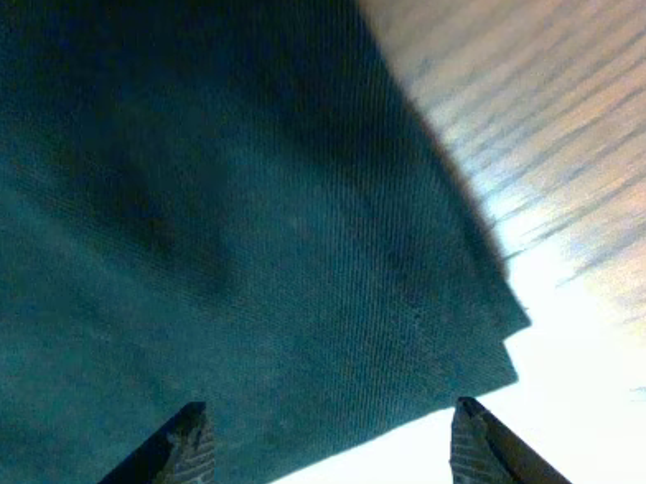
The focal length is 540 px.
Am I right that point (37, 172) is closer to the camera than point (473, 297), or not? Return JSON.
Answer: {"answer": true}
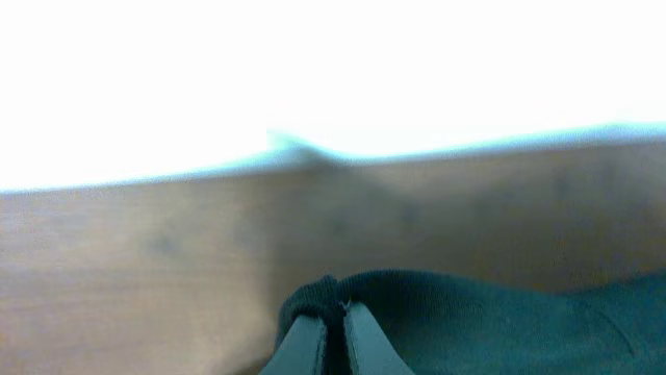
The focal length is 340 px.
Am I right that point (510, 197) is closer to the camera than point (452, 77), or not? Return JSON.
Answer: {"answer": false}
